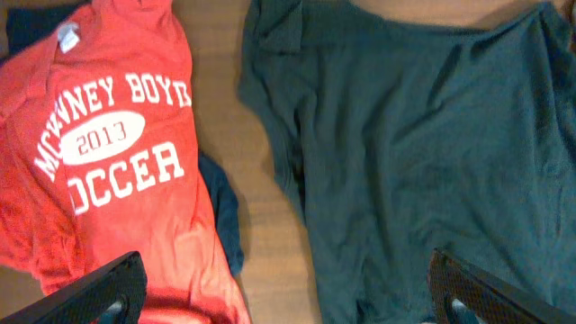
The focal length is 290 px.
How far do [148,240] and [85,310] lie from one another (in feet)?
1.304

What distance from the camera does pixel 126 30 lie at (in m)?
0.416

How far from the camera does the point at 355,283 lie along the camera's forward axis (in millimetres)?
430

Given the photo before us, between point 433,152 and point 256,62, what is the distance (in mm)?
309

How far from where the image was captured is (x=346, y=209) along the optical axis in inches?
17.38

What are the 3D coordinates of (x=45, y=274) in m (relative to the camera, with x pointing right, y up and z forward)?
(-0.341, -0.157, 0.405)

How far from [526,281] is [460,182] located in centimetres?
17.8

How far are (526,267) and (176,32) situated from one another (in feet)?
2.103

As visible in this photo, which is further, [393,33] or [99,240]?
[393,33]

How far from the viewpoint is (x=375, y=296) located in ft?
1.418

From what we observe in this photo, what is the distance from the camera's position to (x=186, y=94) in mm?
442

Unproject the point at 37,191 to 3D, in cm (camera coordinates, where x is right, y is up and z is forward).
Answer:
(-35.9, -4.1, 41.3)

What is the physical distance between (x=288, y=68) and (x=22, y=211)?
1.470 ft

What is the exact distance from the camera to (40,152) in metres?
0.421

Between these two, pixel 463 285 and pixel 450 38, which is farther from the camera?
pixel 450 38

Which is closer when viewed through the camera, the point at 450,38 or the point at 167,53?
the point at 167,53

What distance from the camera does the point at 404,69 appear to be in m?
0.459

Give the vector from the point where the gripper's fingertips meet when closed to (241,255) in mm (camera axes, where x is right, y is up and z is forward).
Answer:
(-69, -102, 335)

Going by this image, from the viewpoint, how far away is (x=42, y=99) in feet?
1.396

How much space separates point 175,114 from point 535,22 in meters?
0.577

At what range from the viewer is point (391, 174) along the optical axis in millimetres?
450

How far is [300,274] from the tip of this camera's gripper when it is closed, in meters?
0.372

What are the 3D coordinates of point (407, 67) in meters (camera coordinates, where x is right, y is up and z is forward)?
(0.186, 0.150, 0.459)

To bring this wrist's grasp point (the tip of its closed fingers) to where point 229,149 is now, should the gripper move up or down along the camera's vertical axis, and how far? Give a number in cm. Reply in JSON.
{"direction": "up", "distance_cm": 5.4}

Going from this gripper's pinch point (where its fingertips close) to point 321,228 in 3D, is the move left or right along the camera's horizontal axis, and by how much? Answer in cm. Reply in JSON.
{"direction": "right", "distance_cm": 4.9}
